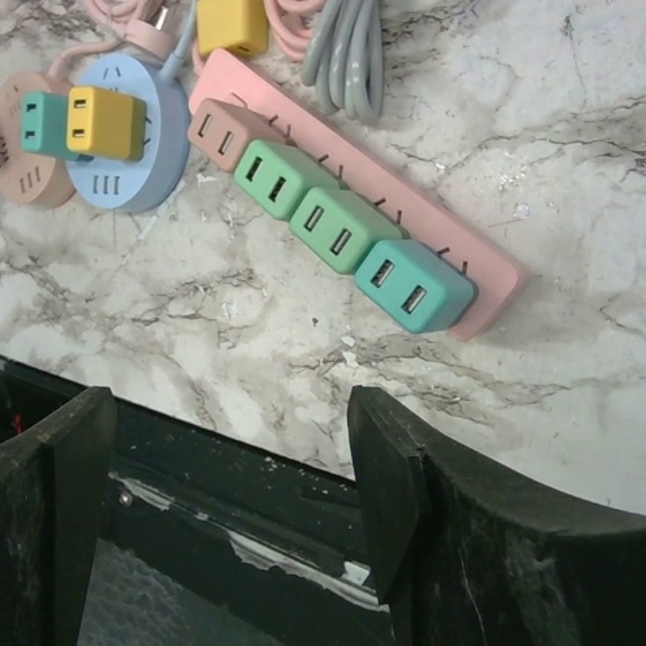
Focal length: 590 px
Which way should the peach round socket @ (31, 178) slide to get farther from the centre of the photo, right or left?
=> Left
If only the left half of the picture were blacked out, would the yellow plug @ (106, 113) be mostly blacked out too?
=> Yes
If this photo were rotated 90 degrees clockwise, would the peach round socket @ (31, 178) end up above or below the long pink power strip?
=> Above
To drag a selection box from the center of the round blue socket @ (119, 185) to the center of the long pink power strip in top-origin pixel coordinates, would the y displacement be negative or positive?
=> Negative
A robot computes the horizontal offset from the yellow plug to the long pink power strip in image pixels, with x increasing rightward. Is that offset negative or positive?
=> Positive
